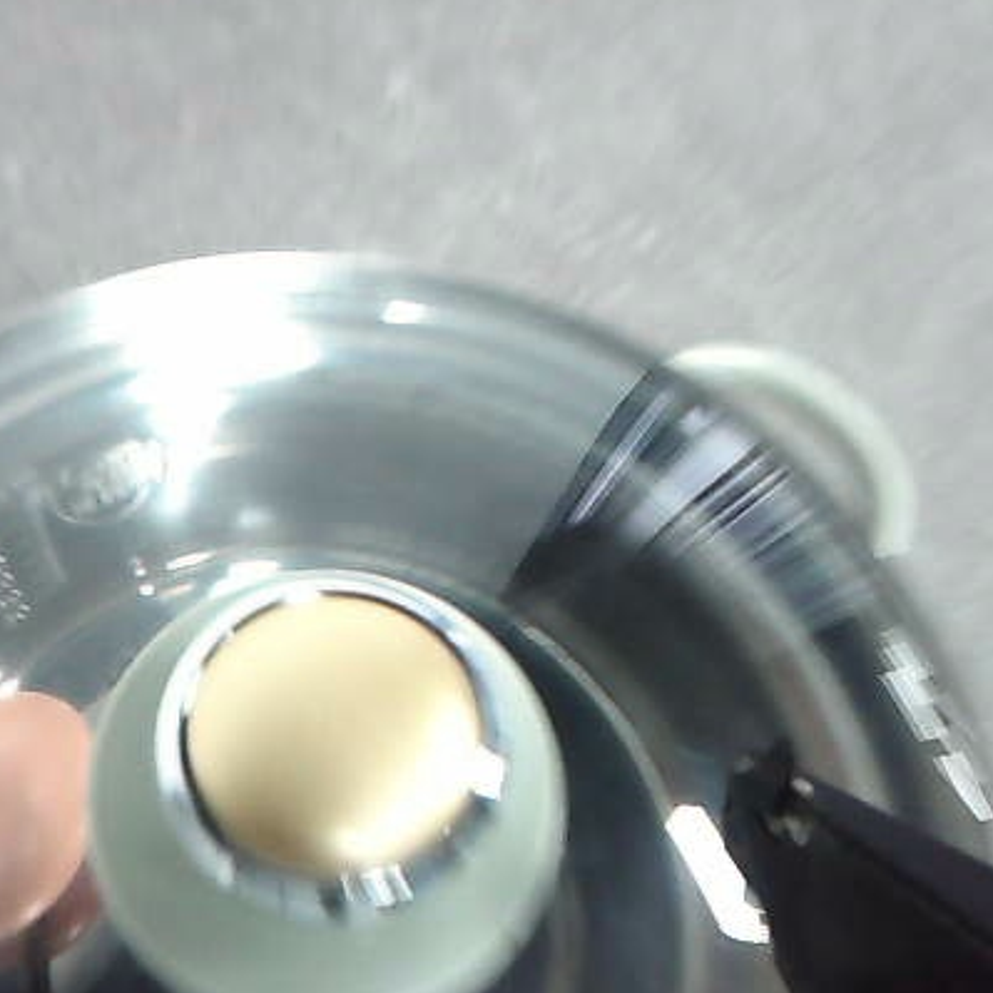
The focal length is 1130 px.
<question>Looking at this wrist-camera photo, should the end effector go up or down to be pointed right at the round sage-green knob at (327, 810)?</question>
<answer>down</answer>
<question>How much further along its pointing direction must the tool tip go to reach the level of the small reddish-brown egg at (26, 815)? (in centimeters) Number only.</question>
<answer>11.1</answer>
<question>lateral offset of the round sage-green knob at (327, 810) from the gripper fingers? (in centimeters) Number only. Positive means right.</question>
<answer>-0.4</answer>
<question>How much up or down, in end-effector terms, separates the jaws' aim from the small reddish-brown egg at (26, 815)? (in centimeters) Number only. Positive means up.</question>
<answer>-7.5</answer>
